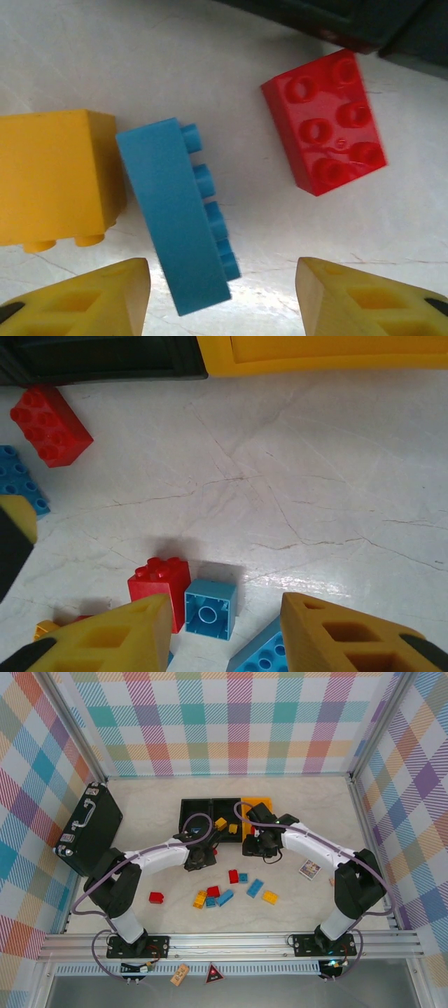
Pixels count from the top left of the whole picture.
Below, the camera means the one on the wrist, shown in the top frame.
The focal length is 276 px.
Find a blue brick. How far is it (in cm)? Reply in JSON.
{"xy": [178, 217], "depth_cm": 8.7}
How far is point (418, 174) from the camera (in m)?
0.129
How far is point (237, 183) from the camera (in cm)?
12.0
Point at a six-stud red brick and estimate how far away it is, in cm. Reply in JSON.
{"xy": [324, 122], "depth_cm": 9.9}
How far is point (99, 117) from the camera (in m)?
0.091
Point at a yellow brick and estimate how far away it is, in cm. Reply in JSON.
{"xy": [49, 175], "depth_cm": 8.0}
